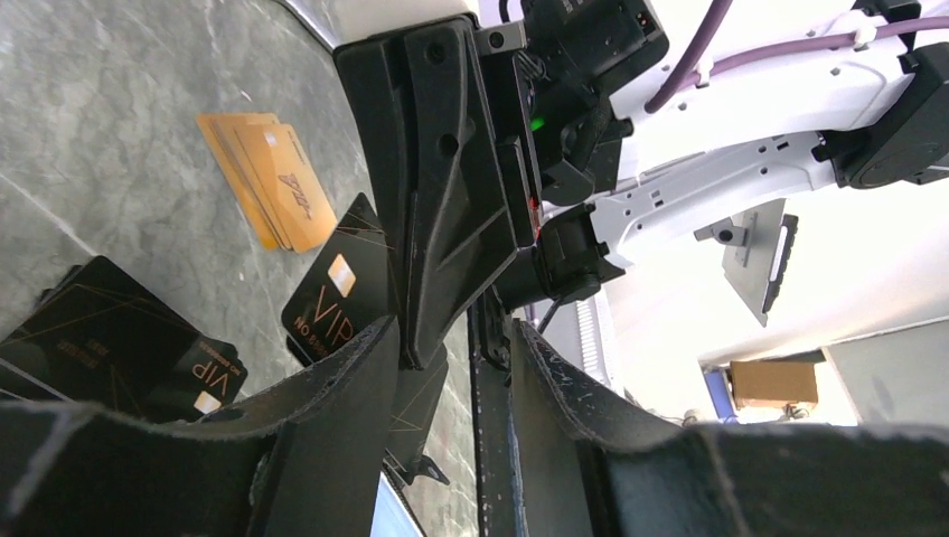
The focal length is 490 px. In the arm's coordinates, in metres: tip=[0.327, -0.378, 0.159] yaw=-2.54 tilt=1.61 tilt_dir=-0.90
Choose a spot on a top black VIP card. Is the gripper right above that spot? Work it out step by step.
Top black VIP card: pixel (337, 302)
Spot straight below the gripper: (179, 433)
Gap right in the image ≈ -0.030 m, ignoring height (the point only appears right of the landing spot because of the viewpoint)
Gap up in the image ≈ -0.003 m
Image right, in the arm's axes = (cos(yaw), sin(yaw)) = (cos(-2.54), sin(-2.54)) = (-0.824, -0.566)
Image up, in the arm's axes = (-sin(yaw), cos(yaw)) = (0.566, -0.824)
Move = gap right · image right + gap up · image up = -0.030 · (-0.824, -0.566) + (-0.003) · (0.566, -0.824) = (0.023, 0.019) m
Target = tip + move = (0.327, -0.378) + (0.023, 0.019) = (0.350, -0.359) m
Distance to move = √(0.023² + 0.019²) = 0.030 m
Lined up (within 0.02 m)? 0.030 ≥ 0.02, so no
